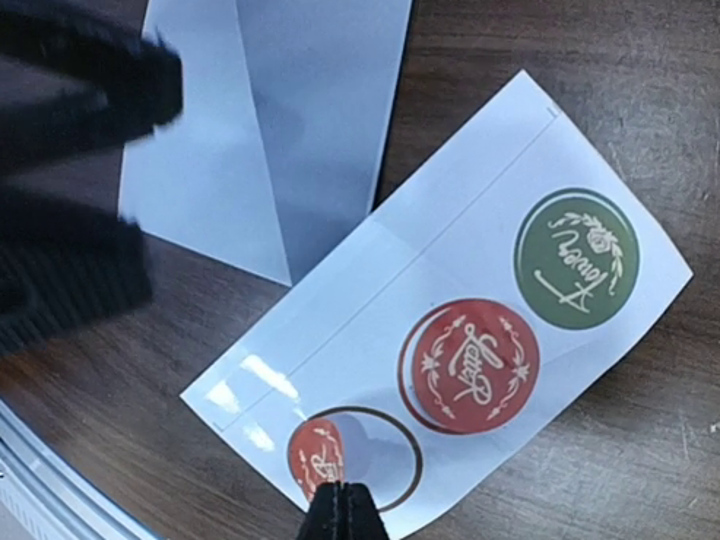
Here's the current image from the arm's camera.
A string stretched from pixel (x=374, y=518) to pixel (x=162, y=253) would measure 5.5 inches.
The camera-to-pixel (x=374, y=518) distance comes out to 3.1 inches.
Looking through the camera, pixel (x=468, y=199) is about 4.5 inches away.
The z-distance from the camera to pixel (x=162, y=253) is 7.1 inches.
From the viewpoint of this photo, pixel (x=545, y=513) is 5.2 inches away.
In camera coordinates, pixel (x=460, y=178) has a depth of 4.5 inches.
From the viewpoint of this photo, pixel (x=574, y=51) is 4.3 inches away.
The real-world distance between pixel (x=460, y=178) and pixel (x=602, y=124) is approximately 1.6 inches.
